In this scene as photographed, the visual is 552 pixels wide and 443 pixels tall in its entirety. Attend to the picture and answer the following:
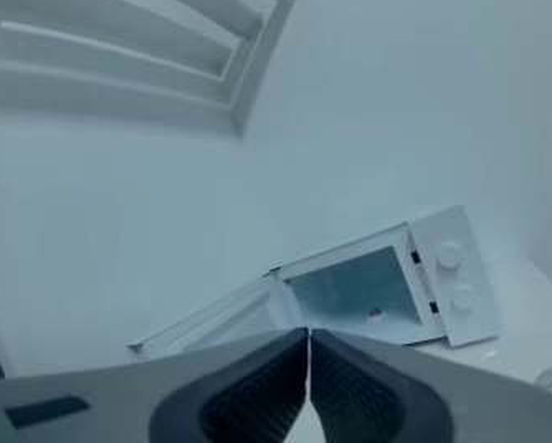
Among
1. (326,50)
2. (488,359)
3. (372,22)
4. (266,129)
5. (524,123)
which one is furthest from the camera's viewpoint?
(266,129)

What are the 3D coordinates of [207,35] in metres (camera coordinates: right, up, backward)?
(-0.316, 0.786, -0.900)

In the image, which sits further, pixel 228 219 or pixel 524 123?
pixel 228 219

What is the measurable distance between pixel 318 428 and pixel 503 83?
89.3 cm

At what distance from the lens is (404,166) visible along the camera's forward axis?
2.143 ft

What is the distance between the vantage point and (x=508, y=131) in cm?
45.8

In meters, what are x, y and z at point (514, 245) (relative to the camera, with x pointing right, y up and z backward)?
(0.643, -0.076, -0.492)

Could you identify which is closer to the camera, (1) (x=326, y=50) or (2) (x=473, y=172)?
(2) (x=473, y=172)

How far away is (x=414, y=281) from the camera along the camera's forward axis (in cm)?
39.6

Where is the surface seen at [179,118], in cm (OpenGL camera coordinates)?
(-36.1, 37.1, -84.9)

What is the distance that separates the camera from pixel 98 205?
22.75 inches

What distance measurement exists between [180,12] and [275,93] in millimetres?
534

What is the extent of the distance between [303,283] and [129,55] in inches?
39.26

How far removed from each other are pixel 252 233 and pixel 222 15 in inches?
34.11

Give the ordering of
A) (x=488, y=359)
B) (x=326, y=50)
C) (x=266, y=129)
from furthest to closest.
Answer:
(x=266, y=129), (x=326, y=50), (x=488, y=359)

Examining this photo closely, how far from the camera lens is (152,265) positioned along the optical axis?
2.078 feet

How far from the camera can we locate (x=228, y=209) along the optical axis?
88.4cm

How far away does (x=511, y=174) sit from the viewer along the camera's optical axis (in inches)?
18.62

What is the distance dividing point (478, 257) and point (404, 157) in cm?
43.3

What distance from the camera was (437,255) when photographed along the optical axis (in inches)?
13.05

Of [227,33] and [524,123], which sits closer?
[524,123]

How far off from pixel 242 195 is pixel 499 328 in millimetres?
865

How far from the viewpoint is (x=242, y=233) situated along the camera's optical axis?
0.887 meters
